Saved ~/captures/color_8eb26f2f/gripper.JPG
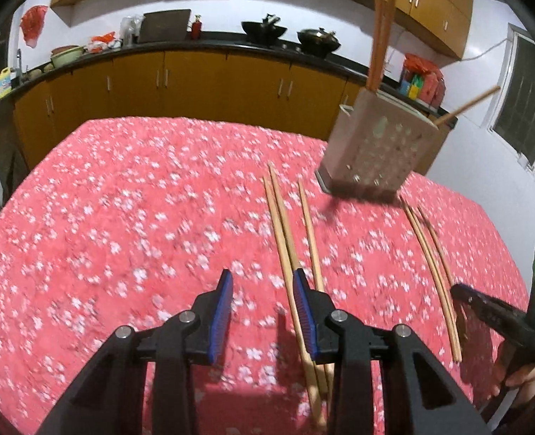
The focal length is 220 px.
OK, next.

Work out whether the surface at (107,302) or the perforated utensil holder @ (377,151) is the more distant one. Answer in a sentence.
When the surface at (107,302) and the perforated utensil holder @ (377,151) are compared by camera distance, the farther is the perforated utensil holder @ (377,151).
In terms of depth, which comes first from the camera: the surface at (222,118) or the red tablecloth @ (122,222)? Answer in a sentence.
Between the surface at (222,118) and the red tablecloth @ (122,222), the lens is nearest to the red tablecloth @ (122,222).
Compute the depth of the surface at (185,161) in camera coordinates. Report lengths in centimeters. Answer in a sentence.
Along the camera's viewing axis, the surface at (185,161) is 26.4cm out.
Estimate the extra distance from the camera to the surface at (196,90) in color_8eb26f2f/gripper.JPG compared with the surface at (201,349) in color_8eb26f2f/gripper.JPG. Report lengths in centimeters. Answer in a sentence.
The surface at (196,90) in color_8eb26f2f/gripper.JPG is farther from the camera than the surface at (201,349) in color_8eb26f2f/gripper.JPG by 104.9cm.
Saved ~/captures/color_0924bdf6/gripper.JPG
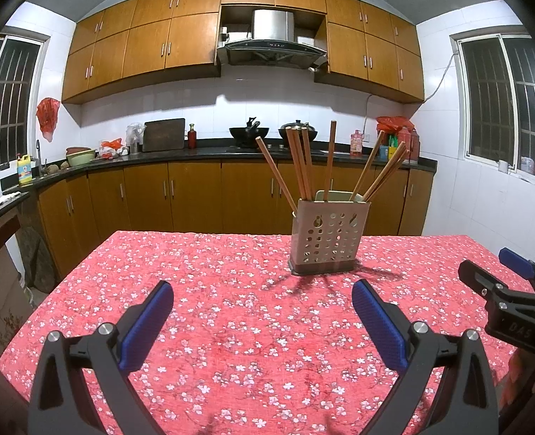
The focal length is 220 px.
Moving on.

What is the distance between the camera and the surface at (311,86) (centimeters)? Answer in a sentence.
Relative to the camera, the surface at (311,86) sits at a depth of 179.5cm.
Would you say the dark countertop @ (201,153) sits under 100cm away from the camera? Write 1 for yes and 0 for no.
0
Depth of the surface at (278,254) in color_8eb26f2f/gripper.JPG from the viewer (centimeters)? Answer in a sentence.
The z-distance from the camera to the surface at (278,254) in color_8eb26f2f/gripper.JPG is 19.3cm.
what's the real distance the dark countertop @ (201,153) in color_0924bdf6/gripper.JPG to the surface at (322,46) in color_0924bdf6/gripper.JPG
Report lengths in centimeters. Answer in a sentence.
The Euclidean distance from the dark countertop @ (201,153) in color_0924bdf6/gripper.JPG to the surface at (322,46) in color_0924bdf6/gripper.JPG measures 144.1cm.
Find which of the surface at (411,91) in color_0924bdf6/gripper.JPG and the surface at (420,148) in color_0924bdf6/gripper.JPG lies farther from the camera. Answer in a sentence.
Between the surface at (420,148) in color_0924bdf6/gripper.JPG and the surface at (411,91) in color_0924bdf6/gripper.JPG, the one that lies farther from the camera is the surface at (420,148) in color_0924bdf6/gripper.JPG.
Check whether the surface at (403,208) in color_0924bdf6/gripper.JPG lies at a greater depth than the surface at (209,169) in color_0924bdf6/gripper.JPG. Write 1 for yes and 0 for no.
1
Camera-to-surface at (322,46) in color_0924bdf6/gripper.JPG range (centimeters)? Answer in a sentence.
The distance from the camera to the surface at (322,46) in color_0924bdf6/gripper.JPG is 144.7cm.
